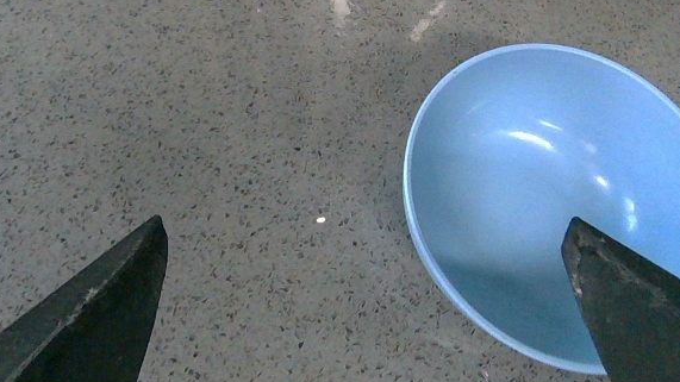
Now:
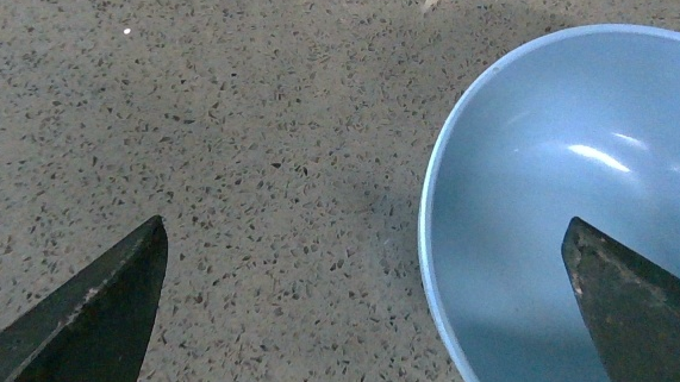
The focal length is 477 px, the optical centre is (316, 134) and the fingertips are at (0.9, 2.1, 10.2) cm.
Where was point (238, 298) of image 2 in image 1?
[270, 245]
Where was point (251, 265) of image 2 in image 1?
[279, 222]
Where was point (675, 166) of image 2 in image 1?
[589, 147]
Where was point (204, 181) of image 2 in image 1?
[243, 160]
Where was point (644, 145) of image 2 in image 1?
[567, 132]
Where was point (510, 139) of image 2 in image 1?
[468, 127]
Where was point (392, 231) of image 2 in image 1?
[385, 198]
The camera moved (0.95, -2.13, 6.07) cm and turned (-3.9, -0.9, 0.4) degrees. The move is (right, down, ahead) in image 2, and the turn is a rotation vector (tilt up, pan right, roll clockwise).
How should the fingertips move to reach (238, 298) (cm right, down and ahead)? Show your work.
Same point in image 1: (270, 245)
Lens distortion: small
Without the rotation = (270, 245) rotated by (3.9, 0.9, -0.4) degrees = (279, 211)
Parallax in y = 211 − 298 = -87 px
Pixels from centre = 211 − 134 = 77 px
Depth = (focal length × move down − pixels from centre × move ahead) ÷ parallax = (477 × (-2.13) − 77 × 6.07) ÷ (-87) = (-1016.01 − 467.39) ÷ (-87) = -1483.4 ÷ (-87) = 17.1 cm
Right of the camera = (x − centre x) × depth ÷ focal length = (238 − 316) × 17.1 ÷ 477 = -2.8 cm
Down from the camera = (y − centre y) × depth ÷ focal length = (298 − 134) × 17.1 ÷ 477 = 5.9 cm
Offset = (right, down, depth) − fingertips = (-2.8, 5.9, 17.1) − (0.9, 2.1, 10.2) = (-3.7, 3.8, 6.9) cm
Between the fingers? no
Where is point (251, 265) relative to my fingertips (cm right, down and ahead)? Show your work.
Same point in image 1: (279, 222)
Lens distortion: small
Without the rotation = (279, 222) rotated by (3.9, 0.9, -0.4) degrees = (287, 189)
Parallax in y = 189 − 265 = -76 px
Pixels from centre = 189 − 134 = 55 px
Depth = (focal length × move down − pixels from centre × move ahead) ÷ parallax = (477 × (-2.13) − 55 × 6.07) ÷ (-76) = (-1016.01 − 333.85) ÷ (-76) = -1349.86 ÷ (-76) = 17.8 cm
Right of the camera = (x − centre x) × depth ÷ focal length = (251 − 316) × 17.8 ÷ 477 = -2.4 cm
Down from the camera = (y − centre y) × depth ÷ focal length = (265 − 134) × 17.8 ÷ 477 = 4.9 cm
Offset = (right, down, depth) − fingertips = (-2.4, 4.9, 17.8) − (0.9, 2.1, 10.2) = (-3.3, 2.8, 7.6) cm
Between the fingers? no
